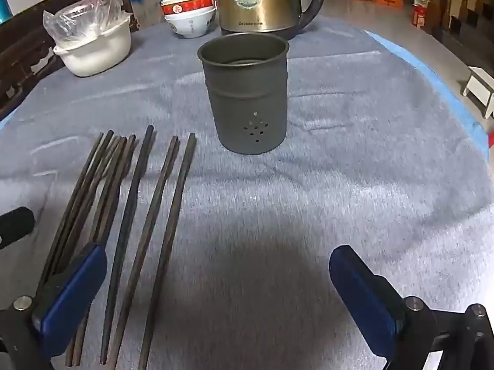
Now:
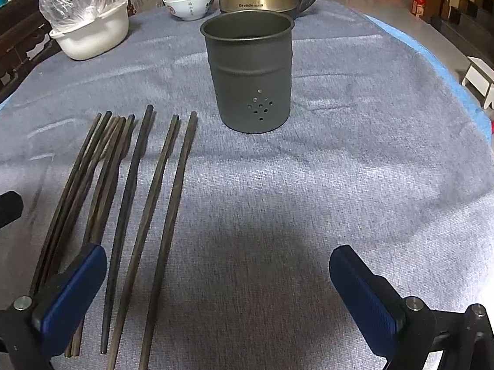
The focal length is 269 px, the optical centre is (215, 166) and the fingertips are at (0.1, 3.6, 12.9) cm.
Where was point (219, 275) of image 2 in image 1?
[214, 293]
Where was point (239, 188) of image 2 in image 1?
[235, 209]
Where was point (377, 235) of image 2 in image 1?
[369, 254]
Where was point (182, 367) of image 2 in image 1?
out of view
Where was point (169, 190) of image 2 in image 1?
[167, 210]
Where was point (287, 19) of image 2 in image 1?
[282, 42]
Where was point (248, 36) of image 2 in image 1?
[244, 60]
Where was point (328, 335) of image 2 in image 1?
[317, 351]
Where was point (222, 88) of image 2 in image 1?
[219, 110]
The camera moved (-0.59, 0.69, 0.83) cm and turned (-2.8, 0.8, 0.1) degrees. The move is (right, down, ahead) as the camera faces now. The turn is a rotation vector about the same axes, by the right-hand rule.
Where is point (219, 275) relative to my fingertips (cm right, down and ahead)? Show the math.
Same point in image 1: (214, 293)
Lens distortion: too large to triangulate
Depth ≈ 17.5 cm
Right of the camera ≈ 0.3 cm
Down from the camera ≈ 7.5 cm
From the fingertips = (right, down, depth) − fingertips = (0.3, 7.5, 17.5) − (0.1, 3.6, 12.9) = (0.2, 3.9, 4.6) cm
Between the fingers? no
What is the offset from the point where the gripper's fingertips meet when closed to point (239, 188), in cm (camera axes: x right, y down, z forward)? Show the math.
Same point in image 1: (235, 209)
Lens distortion: small
Corrected for the turn = (235, 209) rotated by (2.8, -0.8, -0.1) degrees = (231, 196)
Shift in x = 231 − 239 = -8 px, too small to triangulate
Depth ≈ 21.9 cm
Right of the camera = (x − centre x) × depth ÷ focal length = (239 − 215) × 21.9 ÷ 269 = 2.0 cm
Down from the camera = (y − centre y) × depth ÷ focal length = (188 − 166) × 21.9 ÷ 269 = 1.8 cm
From the fingertips = (right, down, depth) − fingertips = (2.0, 1.8, 21.9) − (0.1, 3.6, 12.9) = (1.9, -1.8, 9.0) cm
Between the fingers? no
